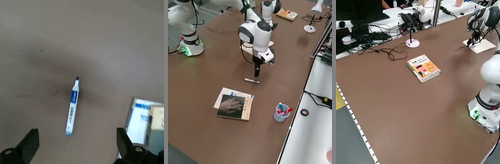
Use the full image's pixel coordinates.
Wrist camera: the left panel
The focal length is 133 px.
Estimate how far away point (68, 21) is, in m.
0.28
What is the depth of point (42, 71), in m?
0.30
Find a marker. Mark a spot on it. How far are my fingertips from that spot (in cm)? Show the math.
Where the fingertips would meet: at (78, 128), depth ~ 15.6 cm
Marker: at (73, 108), depth ~ 29.5 cm
Forward = object depth - fingertip depth = 29.5 - 15.6 = 13.9 cm
Right of the fingertips ~ -2.1 cm
Down from the fingertips ~ 0.4 cm
Total distance = sqrt(forward**2 + right**2 + down**2) = sqrt(13.9**2 + (-2.1)**2 + 0.4**2) = 14.1 cm
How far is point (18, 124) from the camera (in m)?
0.31
